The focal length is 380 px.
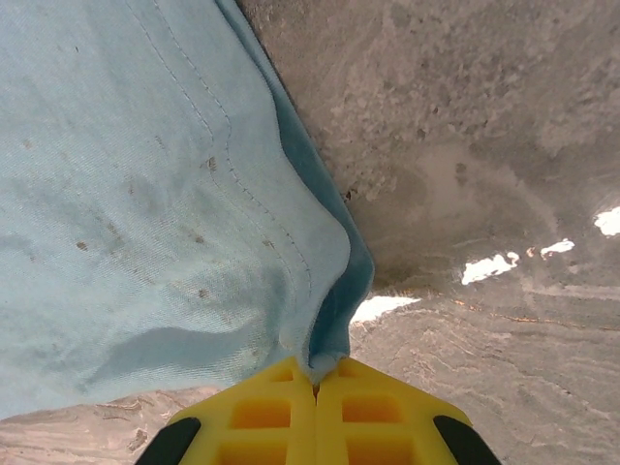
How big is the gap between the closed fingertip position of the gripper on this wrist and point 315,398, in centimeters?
2.3

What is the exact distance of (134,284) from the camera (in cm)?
12.8

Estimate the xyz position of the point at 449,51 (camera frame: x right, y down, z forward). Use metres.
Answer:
(0.028, -0.036, 0.075)

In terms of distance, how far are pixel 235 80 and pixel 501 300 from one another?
0.085 m

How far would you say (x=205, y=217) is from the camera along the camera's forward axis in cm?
10.7

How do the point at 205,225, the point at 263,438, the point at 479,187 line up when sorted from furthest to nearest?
the point at 205,225
the point at 479,187
the point at 263,438

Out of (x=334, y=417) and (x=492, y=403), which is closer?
(x=334, y=417)

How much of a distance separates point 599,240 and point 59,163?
0.146 meters

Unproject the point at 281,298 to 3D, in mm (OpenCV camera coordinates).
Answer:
(-9, 20, 112)

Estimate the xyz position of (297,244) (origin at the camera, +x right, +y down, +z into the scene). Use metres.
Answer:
(-0.004, 0.003, 0.103)

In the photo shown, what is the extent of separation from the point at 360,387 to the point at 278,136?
60 mm

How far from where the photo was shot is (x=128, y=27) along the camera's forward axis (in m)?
0.091

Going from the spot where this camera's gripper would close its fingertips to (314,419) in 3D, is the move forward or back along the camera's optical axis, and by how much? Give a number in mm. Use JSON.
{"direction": "back", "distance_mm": 30}

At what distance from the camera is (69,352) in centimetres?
16.4

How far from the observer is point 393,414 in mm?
71

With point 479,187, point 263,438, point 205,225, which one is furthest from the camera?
point 205,225

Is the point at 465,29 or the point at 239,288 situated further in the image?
the point at 239,288

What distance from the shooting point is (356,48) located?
0.263 ft

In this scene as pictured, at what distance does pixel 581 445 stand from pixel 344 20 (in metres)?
0.129

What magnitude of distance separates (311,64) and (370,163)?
0.085ft

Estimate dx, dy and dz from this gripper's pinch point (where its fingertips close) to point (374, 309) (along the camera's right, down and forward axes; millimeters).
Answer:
(17, -14, 15)

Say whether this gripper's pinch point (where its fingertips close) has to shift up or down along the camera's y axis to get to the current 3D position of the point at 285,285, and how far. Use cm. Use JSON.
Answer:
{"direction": "up", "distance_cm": 2.0}

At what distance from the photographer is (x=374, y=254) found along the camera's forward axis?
10.0cm

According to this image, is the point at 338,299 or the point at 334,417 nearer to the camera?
the point at 334,417

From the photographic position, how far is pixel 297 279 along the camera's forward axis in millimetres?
106

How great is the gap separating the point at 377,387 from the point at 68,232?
0.369 ft

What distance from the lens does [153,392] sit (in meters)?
0.160
